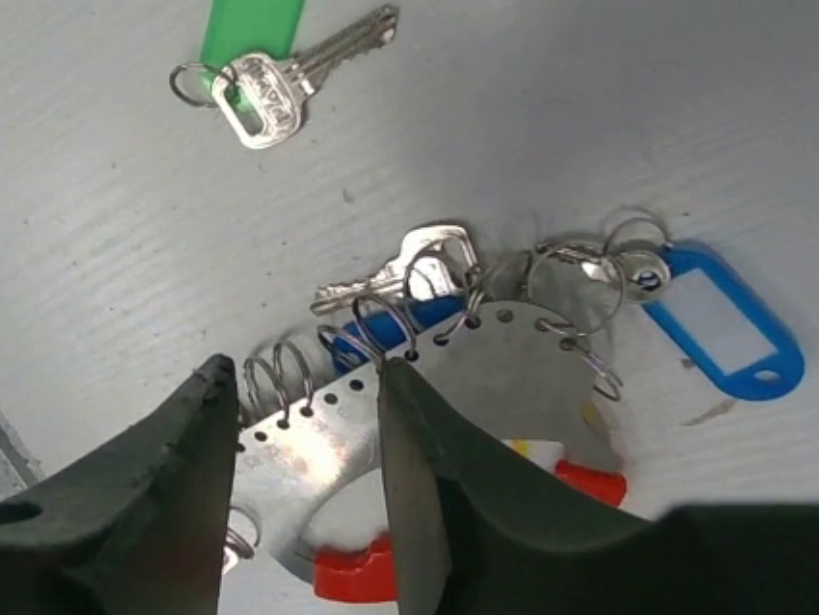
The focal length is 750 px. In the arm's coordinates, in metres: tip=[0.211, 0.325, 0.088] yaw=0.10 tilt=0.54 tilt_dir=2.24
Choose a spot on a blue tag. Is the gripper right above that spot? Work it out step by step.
Blue tag: pixel (725, 330)
Where the gripper would land: (386, 243)
Error right in the image ≈ 0.090 m
Error up in the image ≈ -0.012 m
Image right, in the arm's axes = (cos(yaw), sin(yaw)) = (cos(0.10), sin(0.10)) = (0.995, 0.100)
Image up, in the arm's axes = (-sin(yaw), cos(yaw)) = (-0.100, 0.995)
Move = error right × image right + error up × image up = 0.090 × (0.995, 0.100) + (-0.012) × (-0.100, 0.995) = (0.091, -0.003) m
New position = tip + move = (0.211, 0.325) + (0.091, -0.003) = (0.302, 0.322) m
Distance to move = √(0.091² + (-0.003)²) = 0.091 m
Lined up (within 0.02 m)? 0.091 ≥ 0.02, so no
